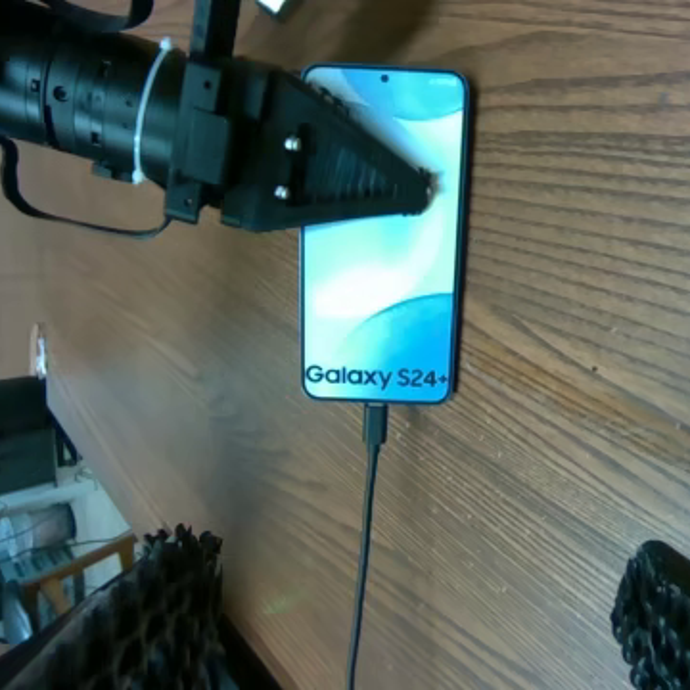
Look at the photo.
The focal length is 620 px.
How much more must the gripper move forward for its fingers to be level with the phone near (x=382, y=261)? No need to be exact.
0.22 m
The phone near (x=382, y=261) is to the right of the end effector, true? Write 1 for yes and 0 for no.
0
